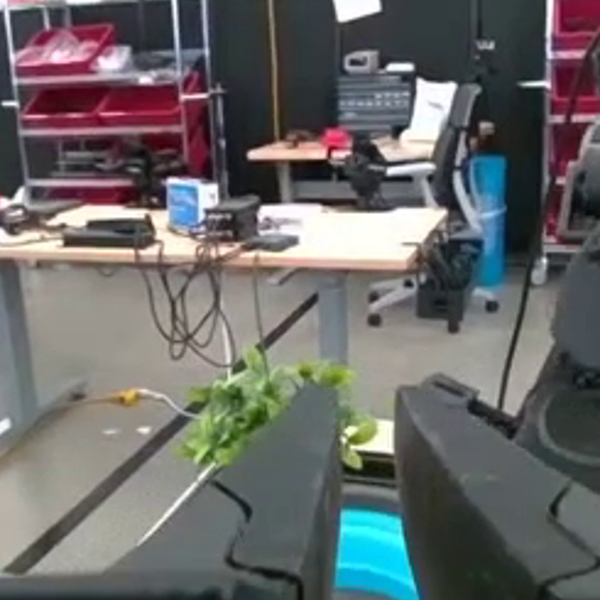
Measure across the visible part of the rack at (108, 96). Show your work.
Real size ≈ 128.9 cm
Opposite edges: (6, 106), (210, 86)
Size in pixels = √((210 - 6)² + (106 - 86)²) = 205 px
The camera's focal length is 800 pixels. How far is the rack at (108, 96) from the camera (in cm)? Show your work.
Depth = focal length · real size / size in pixels = 800 · 128.9 / 205 = 503.0 cm
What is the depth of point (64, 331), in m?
3.866
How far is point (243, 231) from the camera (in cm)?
218.8
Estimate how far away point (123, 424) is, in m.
2.872
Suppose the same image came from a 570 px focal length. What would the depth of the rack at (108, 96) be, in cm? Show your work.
Depth = focal length · real size / size in pixels = 570 · 128.9 / 205 = 358.4 cm
